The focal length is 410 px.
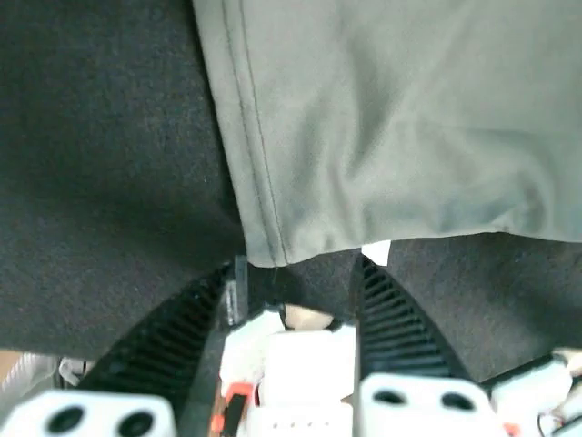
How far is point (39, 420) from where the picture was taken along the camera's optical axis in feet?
0.22

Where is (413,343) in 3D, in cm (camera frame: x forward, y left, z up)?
(9.3, -2.8, -2.8)

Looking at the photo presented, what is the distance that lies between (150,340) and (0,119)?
0.14 meters

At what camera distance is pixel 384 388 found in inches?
3.04

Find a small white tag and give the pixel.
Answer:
[375, 252]

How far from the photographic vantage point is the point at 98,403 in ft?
0.23

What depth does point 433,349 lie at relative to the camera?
91 millimetres

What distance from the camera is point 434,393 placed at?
0.252 feet

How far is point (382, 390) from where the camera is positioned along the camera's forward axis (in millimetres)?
77

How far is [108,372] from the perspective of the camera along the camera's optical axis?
0.268 feet

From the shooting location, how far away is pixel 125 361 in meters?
0.09

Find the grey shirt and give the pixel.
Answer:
(391, 137)

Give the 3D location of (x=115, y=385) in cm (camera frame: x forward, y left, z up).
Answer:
(7.9, 3.4, -3.2)
